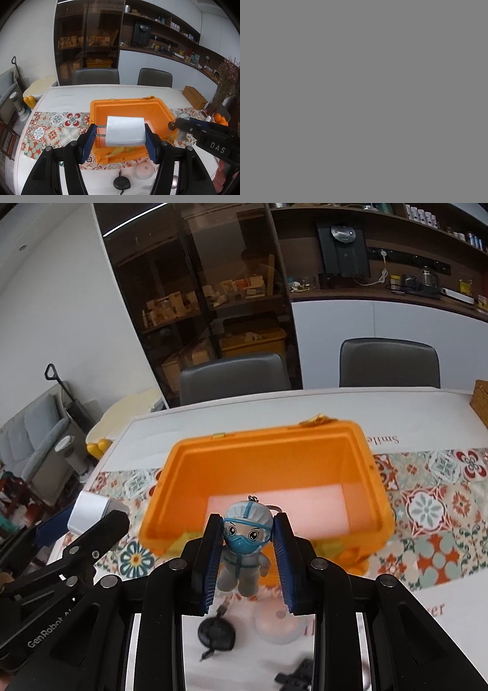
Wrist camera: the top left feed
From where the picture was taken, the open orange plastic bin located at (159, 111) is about 370 mm away.
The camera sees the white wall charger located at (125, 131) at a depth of 97 mm.
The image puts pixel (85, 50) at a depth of 974 mm.
